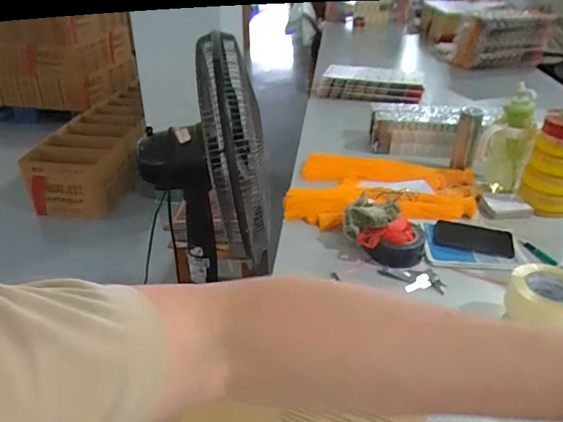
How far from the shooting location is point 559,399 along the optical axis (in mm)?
254

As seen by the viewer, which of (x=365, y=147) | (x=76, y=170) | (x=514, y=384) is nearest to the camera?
(x=514, y=384)

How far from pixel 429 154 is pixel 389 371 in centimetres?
113.1

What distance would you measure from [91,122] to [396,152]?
1346 mm

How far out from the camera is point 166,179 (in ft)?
2.771

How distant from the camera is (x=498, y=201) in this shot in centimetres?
109.8

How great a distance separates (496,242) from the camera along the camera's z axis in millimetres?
993

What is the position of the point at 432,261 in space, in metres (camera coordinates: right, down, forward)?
(0.299, 0.099, 0.928)

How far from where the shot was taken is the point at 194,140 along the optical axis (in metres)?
0.751

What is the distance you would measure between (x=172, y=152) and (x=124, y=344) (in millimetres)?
601

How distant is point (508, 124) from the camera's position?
1087mm

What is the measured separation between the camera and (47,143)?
6.961ft

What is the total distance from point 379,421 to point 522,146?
812mm

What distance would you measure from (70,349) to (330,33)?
2377 millimetres

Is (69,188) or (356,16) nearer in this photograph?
(69,188)

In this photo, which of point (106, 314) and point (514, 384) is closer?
point (106, 314)

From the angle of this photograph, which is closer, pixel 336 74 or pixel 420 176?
pixel 420 176

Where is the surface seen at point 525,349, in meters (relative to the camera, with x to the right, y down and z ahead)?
(0.134, 0.076, 0.257)

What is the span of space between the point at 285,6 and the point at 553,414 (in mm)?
2533

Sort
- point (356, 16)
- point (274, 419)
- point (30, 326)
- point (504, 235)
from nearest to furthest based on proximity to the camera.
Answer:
point (30, 326), point (274, 419), point (504, 235), point (356, 16)

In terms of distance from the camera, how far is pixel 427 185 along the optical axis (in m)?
1.135

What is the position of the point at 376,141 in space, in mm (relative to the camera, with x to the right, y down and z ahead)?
(260, -190, 1288)

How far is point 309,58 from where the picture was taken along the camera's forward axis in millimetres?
2631
